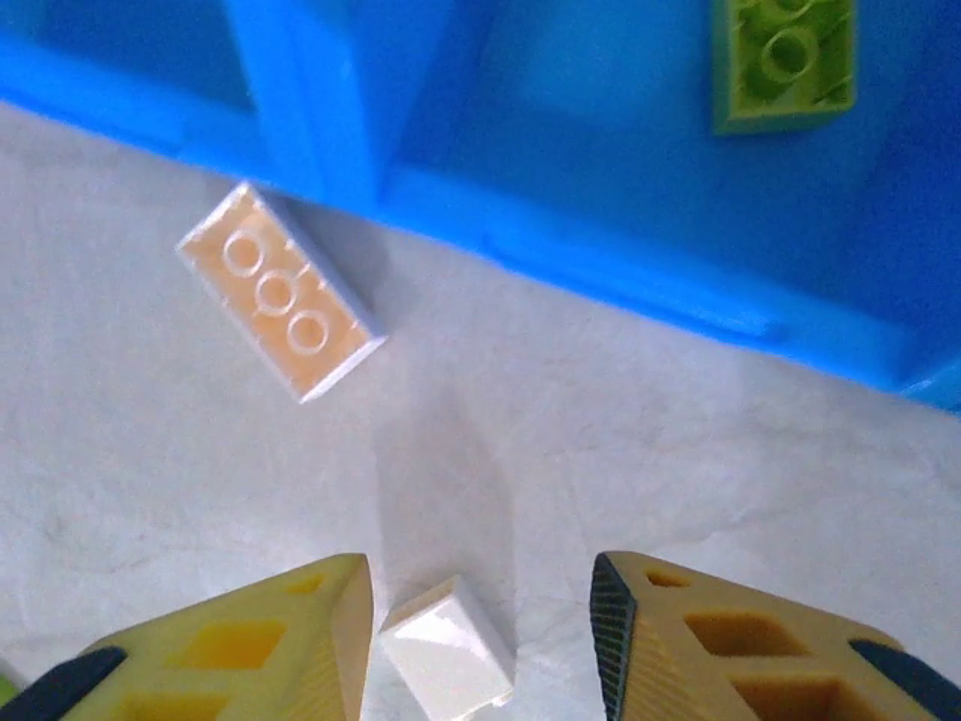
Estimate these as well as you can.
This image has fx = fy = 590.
In the photo, does the lime green lego at (783, 51) appear to the left of the hand? (Y/N)
N

What move in the plane at right angles to the fingers makes the tool tip face the blue bin at (532, 134) head-on (centimeters)? Just the number. Count right and down as positive.
[1.7, -5.5]

What distance along the pointing axis separates the jaws from the lime green lego at (783, 51) (centimeters)? Just the number.
11.7

The blue bin at (532, 134): how far in front of the fingers, along the direction the hand points (centimeters)? Just the number.
13.2

